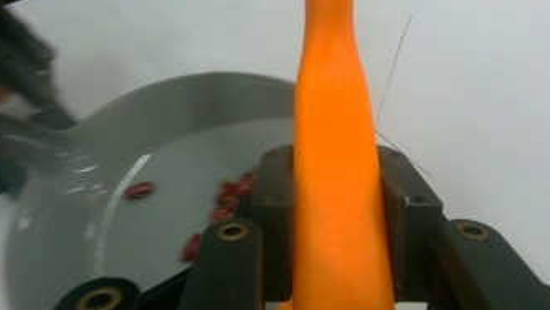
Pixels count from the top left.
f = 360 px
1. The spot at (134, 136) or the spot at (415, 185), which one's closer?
the spot at (415, 185)
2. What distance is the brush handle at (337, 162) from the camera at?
0.090 m
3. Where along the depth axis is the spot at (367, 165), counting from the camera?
0.089 m
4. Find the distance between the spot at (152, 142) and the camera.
0.233 m
